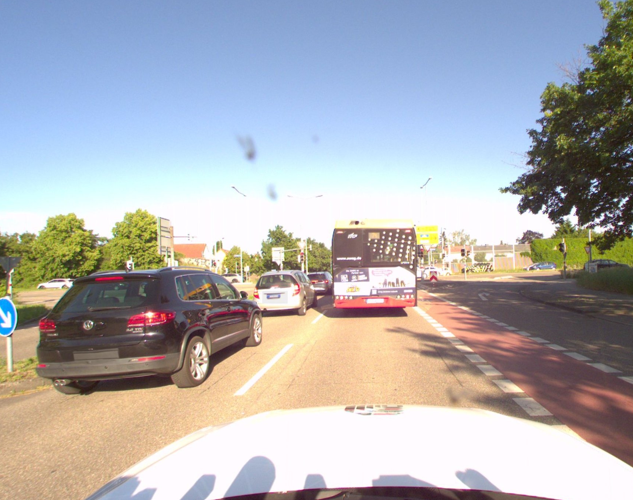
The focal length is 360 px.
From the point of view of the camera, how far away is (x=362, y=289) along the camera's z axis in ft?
34.6

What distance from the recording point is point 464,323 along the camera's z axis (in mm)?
9131

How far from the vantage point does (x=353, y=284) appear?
34.6ft

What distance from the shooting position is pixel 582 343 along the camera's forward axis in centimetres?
620

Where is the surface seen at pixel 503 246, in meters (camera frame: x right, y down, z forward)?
(34.62, -0.68, 61.41)

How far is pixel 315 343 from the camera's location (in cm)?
739

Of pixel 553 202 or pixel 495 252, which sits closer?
pixel 553 202

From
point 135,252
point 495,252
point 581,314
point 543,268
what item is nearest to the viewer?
point 581,314

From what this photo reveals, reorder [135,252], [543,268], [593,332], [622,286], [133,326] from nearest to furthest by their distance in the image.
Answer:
[133,326] < [593,332] < [622,286] < [543,268] < [135,252]

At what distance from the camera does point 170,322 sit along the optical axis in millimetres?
4824

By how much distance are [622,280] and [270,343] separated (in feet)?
51.1

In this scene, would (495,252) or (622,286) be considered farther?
(495,252)

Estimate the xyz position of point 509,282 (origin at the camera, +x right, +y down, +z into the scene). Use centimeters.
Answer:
(1567, 258, 2686)

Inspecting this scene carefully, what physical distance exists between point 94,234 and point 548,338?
8368 cm

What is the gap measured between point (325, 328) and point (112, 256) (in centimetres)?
5995

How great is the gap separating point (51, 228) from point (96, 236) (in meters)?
13.7

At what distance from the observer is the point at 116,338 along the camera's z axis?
453 cm

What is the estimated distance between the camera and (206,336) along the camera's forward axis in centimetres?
558

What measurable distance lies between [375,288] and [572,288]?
1348cm

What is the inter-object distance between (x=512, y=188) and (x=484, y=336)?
32.8 ft

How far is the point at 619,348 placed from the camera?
578cm

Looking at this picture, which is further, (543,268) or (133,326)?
(543,268)

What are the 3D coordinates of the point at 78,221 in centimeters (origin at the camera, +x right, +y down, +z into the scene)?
(-3896, -454, 6730)
